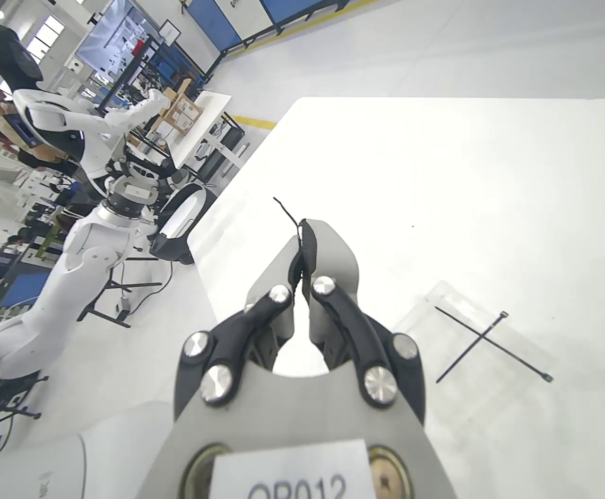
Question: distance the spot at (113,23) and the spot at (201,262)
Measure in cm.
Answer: 568.1

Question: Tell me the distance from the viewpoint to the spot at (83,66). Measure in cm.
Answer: 377.0

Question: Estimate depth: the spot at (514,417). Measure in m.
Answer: 0.182

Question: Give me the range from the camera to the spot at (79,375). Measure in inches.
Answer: 94.8

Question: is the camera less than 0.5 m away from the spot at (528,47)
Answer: no

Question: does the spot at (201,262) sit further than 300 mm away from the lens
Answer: yes

